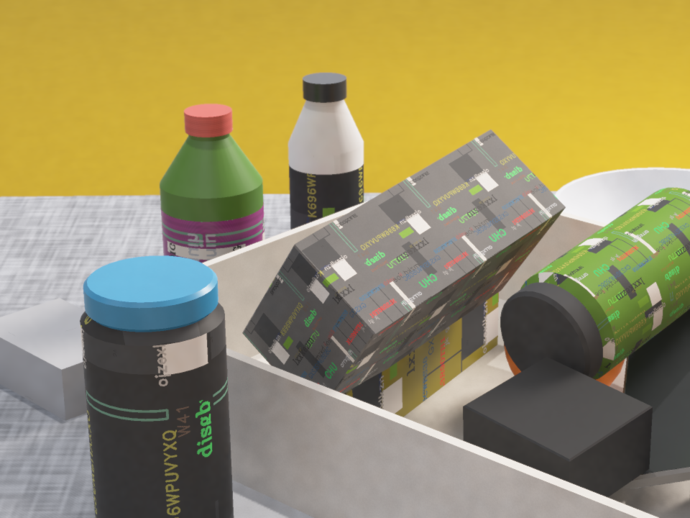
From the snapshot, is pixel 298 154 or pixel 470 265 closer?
pixel 470 265

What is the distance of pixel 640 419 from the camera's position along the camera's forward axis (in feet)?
2.71

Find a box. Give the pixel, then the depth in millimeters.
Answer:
(402, 266), 875 millimeters

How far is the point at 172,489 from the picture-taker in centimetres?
80.2

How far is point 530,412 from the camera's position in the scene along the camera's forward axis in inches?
32.66

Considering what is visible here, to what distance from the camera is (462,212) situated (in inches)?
35.99

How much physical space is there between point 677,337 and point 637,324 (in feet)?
0.22

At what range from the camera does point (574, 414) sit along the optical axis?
0.83 m

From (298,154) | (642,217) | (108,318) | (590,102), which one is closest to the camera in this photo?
(108,318)

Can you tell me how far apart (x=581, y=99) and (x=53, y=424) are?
9.985 feet

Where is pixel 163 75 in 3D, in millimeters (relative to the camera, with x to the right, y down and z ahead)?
(-454, -457, 4155)

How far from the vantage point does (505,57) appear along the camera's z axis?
427.9 cm

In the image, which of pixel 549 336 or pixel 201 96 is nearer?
pixel 549 336

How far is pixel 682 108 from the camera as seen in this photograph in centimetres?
381.2

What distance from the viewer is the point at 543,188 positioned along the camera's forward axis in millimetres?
949

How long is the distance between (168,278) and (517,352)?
20.9 cm

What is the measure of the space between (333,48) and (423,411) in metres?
3.47

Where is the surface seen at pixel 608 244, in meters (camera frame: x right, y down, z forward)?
(0.143, -0.008, 0.901)
